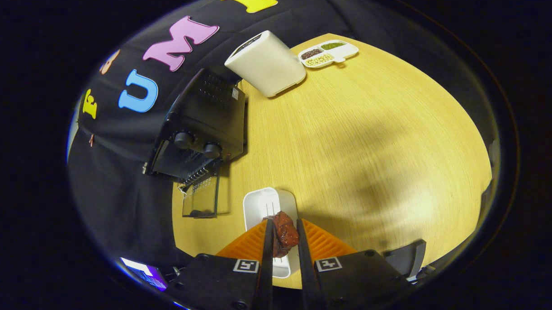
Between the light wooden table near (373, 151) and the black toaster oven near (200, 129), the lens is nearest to the light wooden table.
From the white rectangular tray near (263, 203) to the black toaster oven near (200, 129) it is 188 mm.
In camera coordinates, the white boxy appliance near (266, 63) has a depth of 241 mm.
